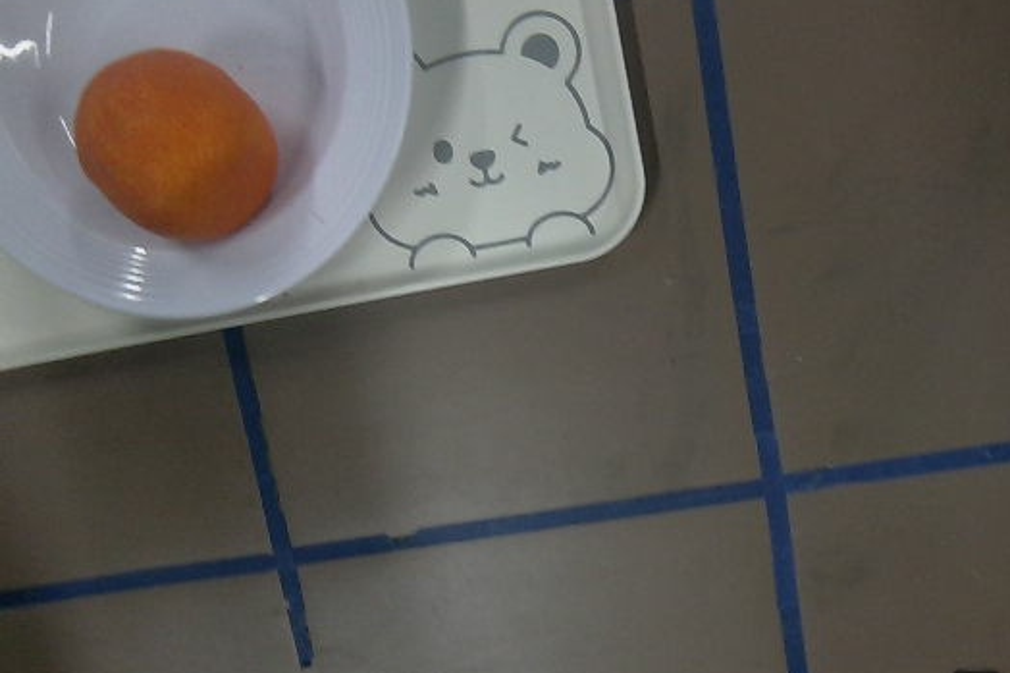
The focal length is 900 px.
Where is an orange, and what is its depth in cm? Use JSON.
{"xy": [178, 145], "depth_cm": 35.0}
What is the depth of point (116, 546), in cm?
44.8
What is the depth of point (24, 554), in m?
0.45
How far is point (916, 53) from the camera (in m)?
0.39
